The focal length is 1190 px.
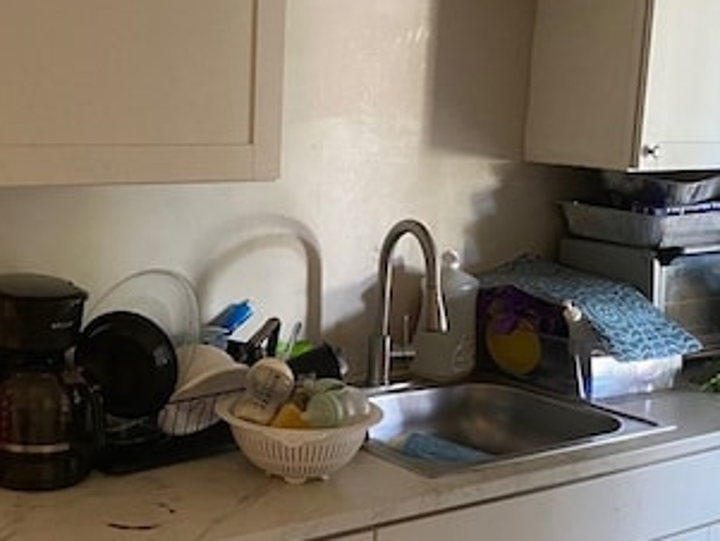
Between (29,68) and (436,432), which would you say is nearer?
(29,68)

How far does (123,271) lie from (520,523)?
793mm

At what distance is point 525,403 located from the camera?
7.97 feet

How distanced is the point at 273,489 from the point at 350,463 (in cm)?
19

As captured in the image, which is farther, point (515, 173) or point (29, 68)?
point (515, 173)

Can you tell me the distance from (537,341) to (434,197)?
0.37 meters

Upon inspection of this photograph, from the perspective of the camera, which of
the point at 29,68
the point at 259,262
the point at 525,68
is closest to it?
the point at 29,68

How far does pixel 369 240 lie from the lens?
2437mm

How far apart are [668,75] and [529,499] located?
99 cm

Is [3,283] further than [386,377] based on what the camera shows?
No

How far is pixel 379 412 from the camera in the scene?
73.5 inches

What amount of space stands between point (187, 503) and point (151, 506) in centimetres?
5

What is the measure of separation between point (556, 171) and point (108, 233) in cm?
118

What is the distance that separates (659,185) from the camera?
2.63m

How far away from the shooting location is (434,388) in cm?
241

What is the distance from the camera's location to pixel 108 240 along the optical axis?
203 centimetres

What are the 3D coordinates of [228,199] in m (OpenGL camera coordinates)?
(-0.24, 0.13, -2.18)

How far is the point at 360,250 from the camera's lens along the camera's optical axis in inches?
95.4

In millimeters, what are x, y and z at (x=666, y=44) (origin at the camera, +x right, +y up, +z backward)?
(602, 448, -2463)

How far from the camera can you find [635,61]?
245 cm

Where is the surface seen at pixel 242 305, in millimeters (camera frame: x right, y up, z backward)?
(-219, -65, -2199)

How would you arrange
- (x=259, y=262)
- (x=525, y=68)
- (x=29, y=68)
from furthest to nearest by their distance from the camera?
1. (x=525, y=68)
2. (x=259, y=262)
3. (x=29, y=68)

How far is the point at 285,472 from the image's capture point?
176cm
